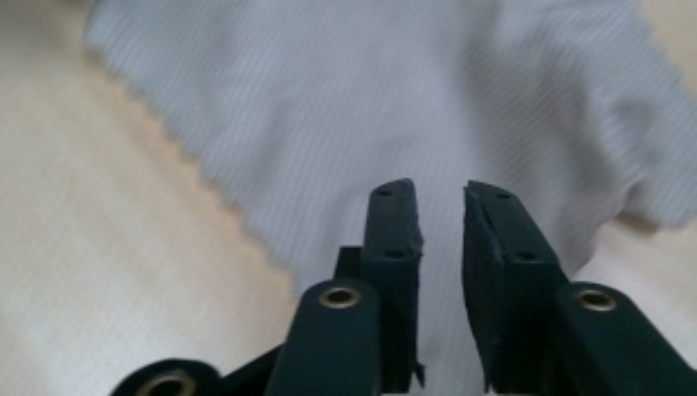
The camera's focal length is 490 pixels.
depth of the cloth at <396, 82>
19.8 centimeters
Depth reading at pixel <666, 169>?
16.9 centimeters
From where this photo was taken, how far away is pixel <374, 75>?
20.1 centimeters
